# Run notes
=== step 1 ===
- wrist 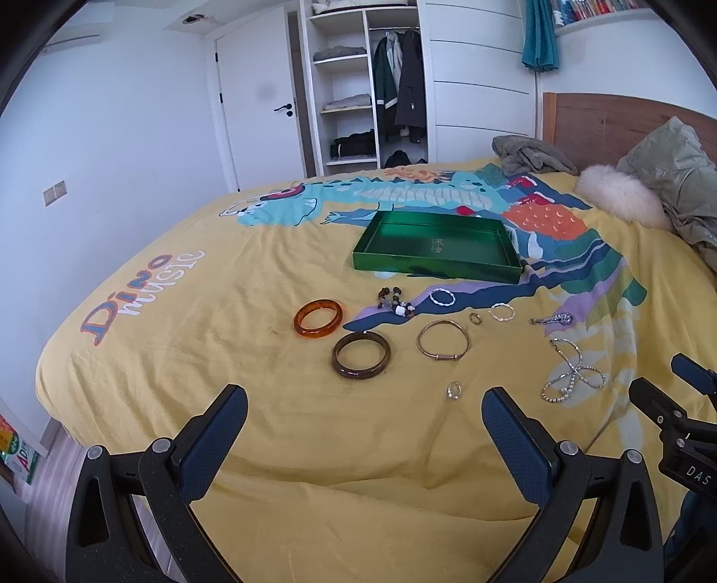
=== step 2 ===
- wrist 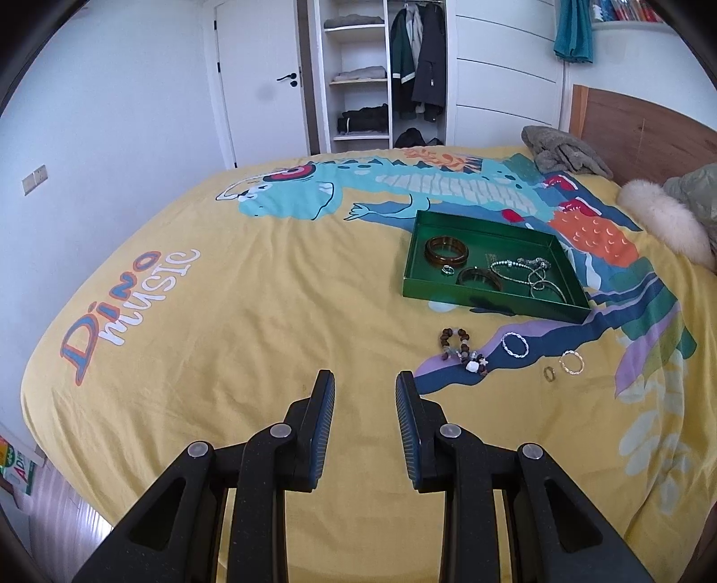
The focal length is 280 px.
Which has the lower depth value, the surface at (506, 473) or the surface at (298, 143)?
surface at (506, 473)
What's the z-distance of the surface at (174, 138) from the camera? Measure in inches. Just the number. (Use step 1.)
58.9
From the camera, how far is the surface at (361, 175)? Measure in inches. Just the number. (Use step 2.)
30.4
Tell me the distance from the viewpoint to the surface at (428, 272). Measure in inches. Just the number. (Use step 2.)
16.7
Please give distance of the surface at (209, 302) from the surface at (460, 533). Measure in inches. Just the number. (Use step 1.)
20.0
